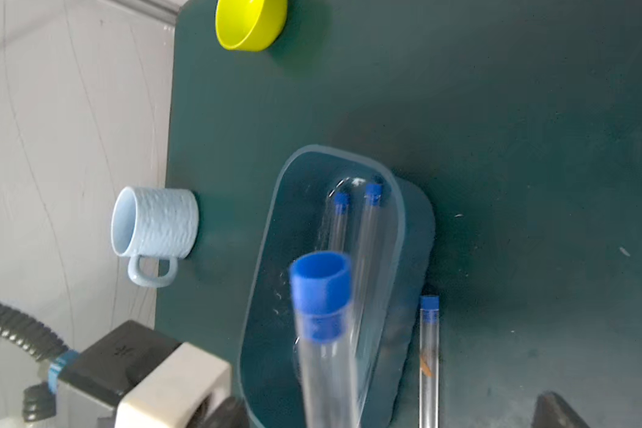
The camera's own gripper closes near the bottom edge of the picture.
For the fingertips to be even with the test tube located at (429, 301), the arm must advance 20 cm.
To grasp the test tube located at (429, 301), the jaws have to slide right.
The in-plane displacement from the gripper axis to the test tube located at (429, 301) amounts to 3 cm to the right and 14 cm down.
